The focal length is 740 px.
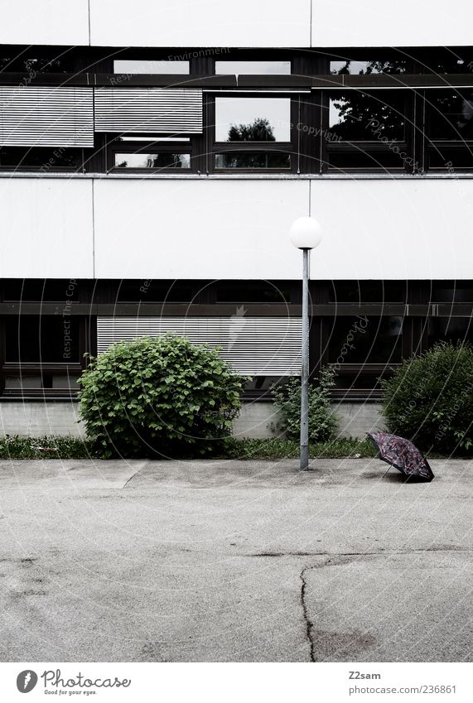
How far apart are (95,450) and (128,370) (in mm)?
1449

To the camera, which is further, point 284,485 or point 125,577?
point 284,485

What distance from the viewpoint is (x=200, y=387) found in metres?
11.0

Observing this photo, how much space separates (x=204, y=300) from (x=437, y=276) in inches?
161

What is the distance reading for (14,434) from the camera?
13.1 m

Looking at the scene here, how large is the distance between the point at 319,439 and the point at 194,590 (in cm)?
727

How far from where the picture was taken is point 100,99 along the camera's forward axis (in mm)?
12867

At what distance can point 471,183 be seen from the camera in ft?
42.1

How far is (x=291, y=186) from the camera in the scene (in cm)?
1289

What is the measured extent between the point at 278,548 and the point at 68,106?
932cm

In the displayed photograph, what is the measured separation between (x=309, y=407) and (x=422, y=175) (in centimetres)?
449

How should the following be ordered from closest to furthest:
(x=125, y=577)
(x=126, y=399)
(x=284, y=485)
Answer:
(x=125, y=577) → (x=284, y=485) → (x=126, y=399)

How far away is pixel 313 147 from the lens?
12969 mm

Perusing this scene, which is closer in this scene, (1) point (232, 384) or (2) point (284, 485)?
(2) point (284, 485)

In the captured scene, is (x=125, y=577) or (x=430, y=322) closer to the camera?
(x=125, y=577)

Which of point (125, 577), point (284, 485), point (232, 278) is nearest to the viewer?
point (125, 577)

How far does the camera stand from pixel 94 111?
12898mm

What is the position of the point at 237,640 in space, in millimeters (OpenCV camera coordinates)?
(5, 1771, 4547)

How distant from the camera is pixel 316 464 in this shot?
10.6 m

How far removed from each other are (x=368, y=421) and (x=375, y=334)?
156cm

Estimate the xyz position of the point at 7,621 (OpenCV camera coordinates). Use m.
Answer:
(-1.50, 1.77, 4.87)

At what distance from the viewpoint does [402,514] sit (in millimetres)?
7758

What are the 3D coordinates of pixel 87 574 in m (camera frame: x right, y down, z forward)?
(-1.18, 1.76, 5.86)
